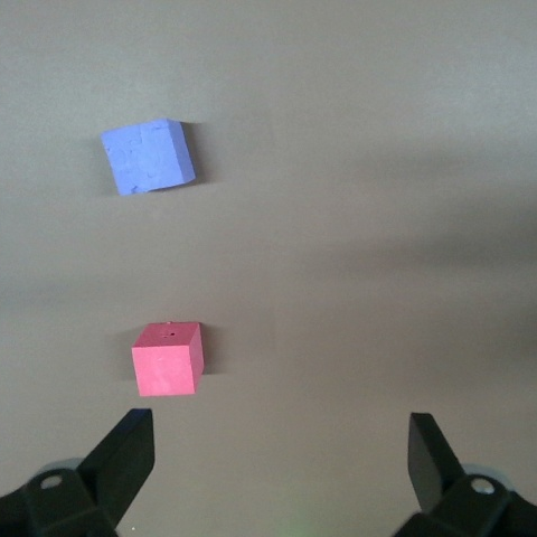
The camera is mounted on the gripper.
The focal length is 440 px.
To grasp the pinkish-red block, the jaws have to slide left.
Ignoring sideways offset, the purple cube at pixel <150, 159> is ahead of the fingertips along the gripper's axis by 24.5 centimetres.
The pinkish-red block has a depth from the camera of 45.3 centimetres.
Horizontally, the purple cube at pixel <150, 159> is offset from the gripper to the left.
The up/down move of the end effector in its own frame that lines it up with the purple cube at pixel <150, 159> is 14.6 centimetres up.
